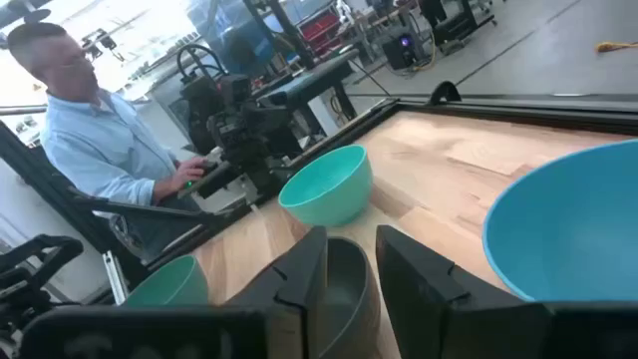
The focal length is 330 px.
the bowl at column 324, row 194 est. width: 5.0 inches
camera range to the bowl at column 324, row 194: 16.2 inches
